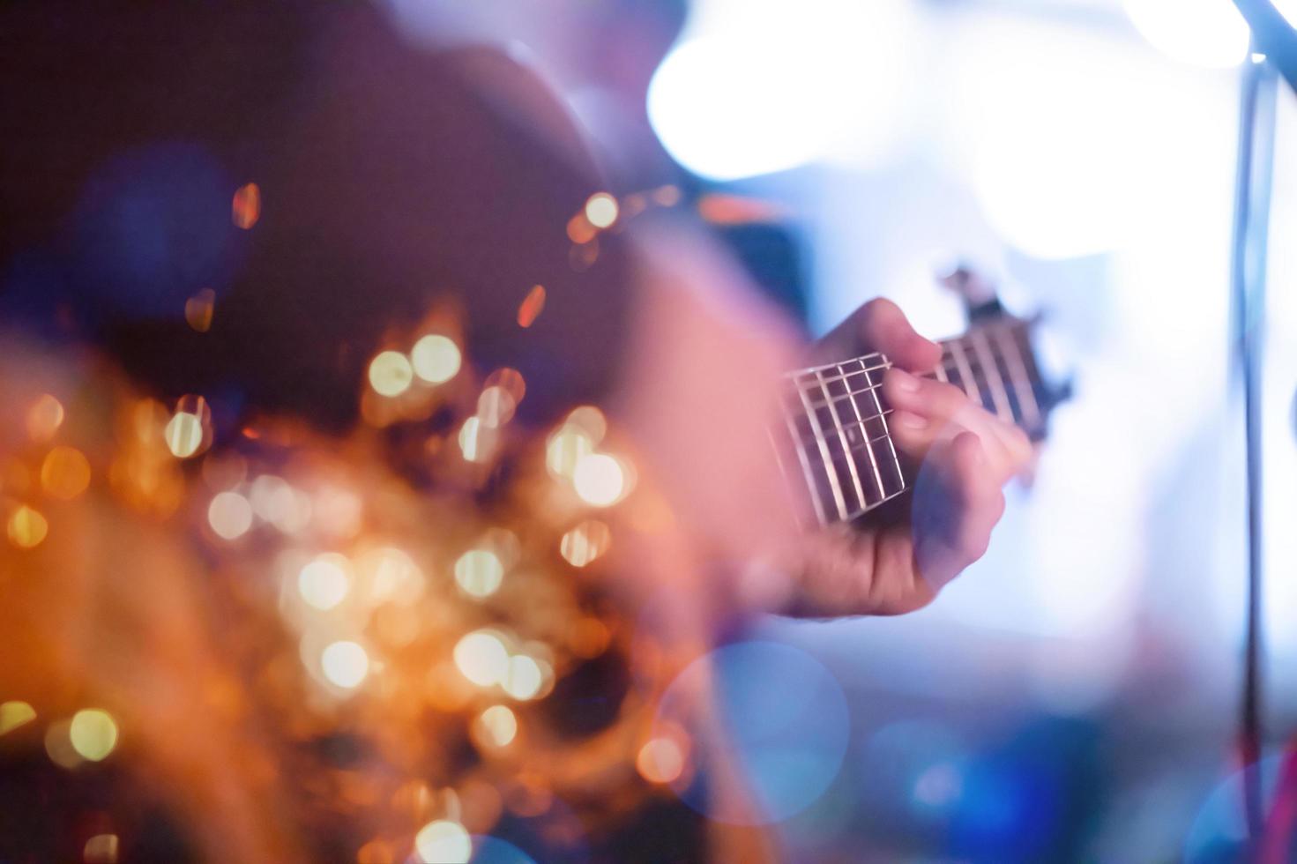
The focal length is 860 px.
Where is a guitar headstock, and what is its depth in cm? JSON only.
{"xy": [1002, 355], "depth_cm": 32.7}
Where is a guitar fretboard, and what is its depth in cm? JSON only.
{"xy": [860, 415], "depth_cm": 28.7}
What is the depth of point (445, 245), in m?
0.46
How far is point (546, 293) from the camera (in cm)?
44.9
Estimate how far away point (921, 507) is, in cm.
28.6
